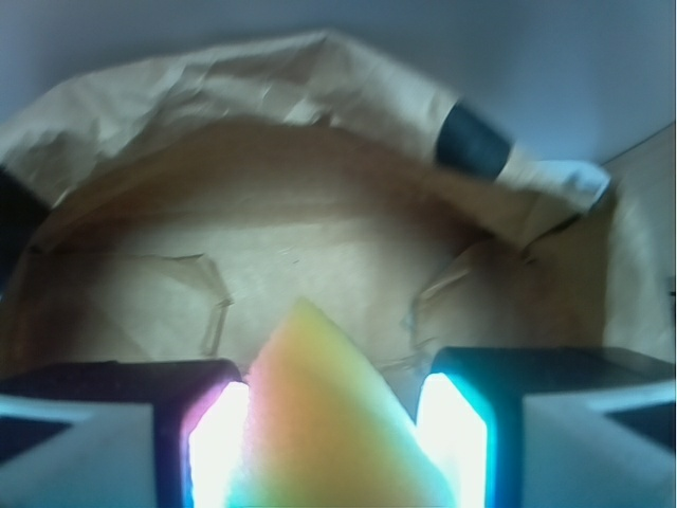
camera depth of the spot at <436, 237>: 0.174 meters
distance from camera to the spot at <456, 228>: 0.173 meters
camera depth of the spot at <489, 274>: 0.167 meters
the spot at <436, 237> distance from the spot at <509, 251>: 0.035 meters
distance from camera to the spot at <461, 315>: 0.165 meters
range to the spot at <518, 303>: 0.162 meters
